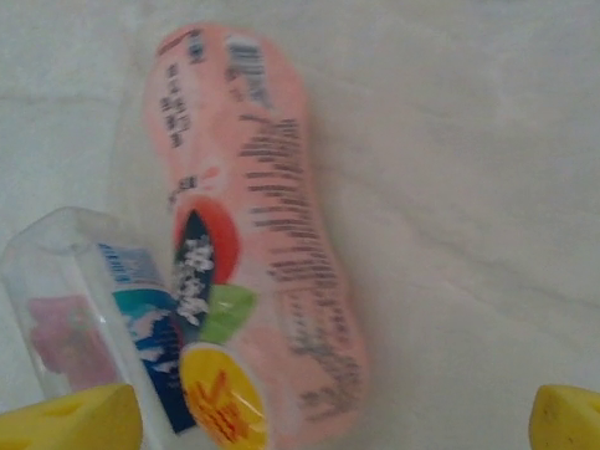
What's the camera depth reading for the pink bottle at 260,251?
~6.9 inches
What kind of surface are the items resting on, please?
A pale, marble-like surface
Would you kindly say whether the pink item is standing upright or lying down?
Lying down
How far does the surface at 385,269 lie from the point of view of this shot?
~8.6 inches
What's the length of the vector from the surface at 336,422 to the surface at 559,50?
~7.3 inches
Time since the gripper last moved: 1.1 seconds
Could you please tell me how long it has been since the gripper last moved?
It has been 1.1 seconds since the gripper last moved.
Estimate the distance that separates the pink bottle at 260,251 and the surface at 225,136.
~1.9 inches
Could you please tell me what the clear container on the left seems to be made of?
Clear plastic
